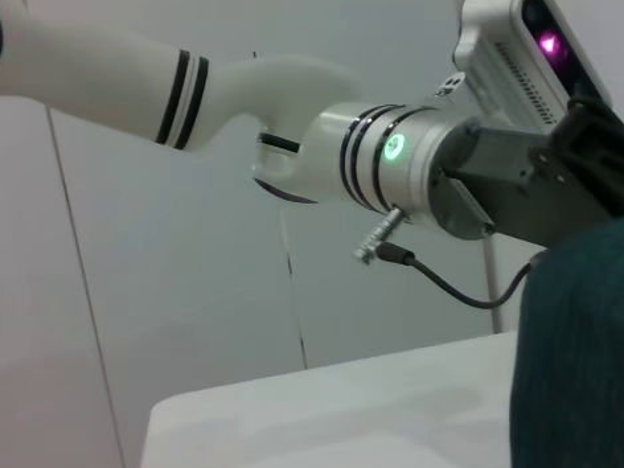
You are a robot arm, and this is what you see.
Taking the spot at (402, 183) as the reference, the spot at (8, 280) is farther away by 1.1 m.
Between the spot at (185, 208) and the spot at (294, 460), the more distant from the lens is the spot at (185, 208).
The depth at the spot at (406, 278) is 1.5 m.
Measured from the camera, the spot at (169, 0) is 1.4 m away.
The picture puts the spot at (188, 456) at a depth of 0.6 m.
